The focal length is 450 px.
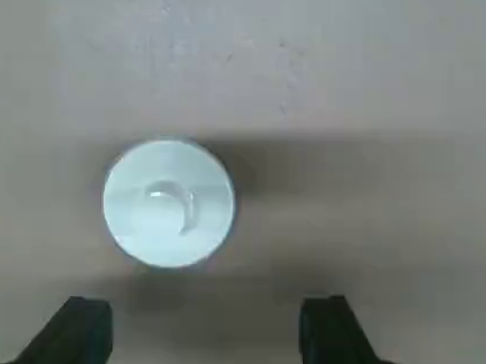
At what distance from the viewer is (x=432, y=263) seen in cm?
21.6

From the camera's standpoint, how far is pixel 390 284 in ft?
0.714

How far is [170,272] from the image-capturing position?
217 millimetres

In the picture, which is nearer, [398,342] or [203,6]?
[203,6]

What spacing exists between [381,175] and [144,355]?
0.480ft

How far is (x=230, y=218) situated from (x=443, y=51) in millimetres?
121

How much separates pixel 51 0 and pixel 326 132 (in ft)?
0.447

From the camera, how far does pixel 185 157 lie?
7.87 inches

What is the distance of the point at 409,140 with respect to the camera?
204 millimetres

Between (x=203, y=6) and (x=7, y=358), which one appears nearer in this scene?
(x=203, y=6)

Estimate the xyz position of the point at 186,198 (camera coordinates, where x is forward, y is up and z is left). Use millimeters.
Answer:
(199, -7, 25)

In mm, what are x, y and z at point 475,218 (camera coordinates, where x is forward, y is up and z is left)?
(211, -17, -110)

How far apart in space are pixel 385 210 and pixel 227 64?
10.0 centimetres

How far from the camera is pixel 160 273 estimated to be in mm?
218

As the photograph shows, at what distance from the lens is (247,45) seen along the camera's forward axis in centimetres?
19.6

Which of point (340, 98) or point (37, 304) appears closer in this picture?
point (340, 98)

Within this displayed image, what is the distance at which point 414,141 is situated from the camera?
0.204 metres

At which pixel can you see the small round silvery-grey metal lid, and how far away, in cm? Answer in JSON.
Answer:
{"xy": [169, 205], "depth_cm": 19.8}
